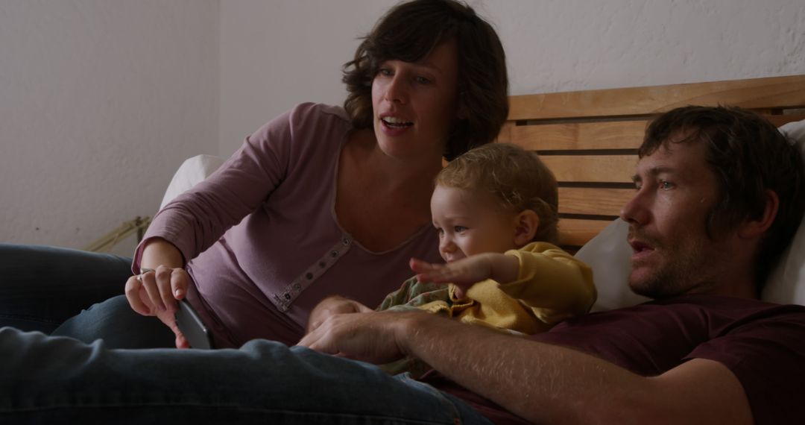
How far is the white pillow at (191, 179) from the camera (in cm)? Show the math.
Opposite edges: (160, 204), (224, 160)
Real size: about 24.3 cm
Apparent size = sqrt((224 - 160)^2 + (204 - 160)^2) = 78 px
Focal length: about 780 px
Depth = focal length * real size / apparent size = 780 * 24.3 / 78 = 243.0 cm
